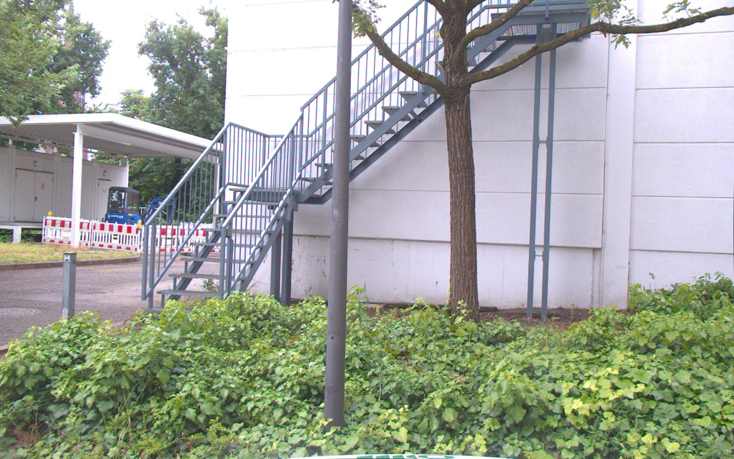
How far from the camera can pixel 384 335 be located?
4.93 meters

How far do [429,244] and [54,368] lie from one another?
6.56 m

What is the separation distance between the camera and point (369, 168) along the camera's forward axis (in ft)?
32.5

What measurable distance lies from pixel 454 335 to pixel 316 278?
5450 millimetres

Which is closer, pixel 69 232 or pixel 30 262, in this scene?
pixel 30 262

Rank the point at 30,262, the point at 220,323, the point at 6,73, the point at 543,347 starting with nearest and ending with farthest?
1. the point at 543,347
2. the point at 220,323
3. the point at 6,73
4. the point at 30,262

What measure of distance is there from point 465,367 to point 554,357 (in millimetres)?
624

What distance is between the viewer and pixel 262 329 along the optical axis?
618 centimetres

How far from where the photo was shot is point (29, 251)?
19.6 metres

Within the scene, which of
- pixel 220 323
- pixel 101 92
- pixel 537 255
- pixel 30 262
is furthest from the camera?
pixel 101 92

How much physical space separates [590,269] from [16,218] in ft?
83.0

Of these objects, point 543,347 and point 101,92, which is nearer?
point 543,347

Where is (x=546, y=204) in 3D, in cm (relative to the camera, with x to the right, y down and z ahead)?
(261, -31, 930)

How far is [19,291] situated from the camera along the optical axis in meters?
11.7

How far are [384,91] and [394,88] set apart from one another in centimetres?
18

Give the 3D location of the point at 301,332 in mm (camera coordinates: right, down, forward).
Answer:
(-745, 1059, 6423)

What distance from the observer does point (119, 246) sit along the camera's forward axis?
2308 cm

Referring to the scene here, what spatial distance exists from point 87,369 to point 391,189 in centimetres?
649

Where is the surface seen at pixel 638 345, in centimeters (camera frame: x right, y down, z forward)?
(184, 79, 428)

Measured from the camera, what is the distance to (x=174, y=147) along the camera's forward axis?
29.5m

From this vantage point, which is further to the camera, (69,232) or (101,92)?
(101,92)

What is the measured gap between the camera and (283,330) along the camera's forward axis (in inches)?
249

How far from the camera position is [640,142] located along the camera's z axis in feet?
30.1
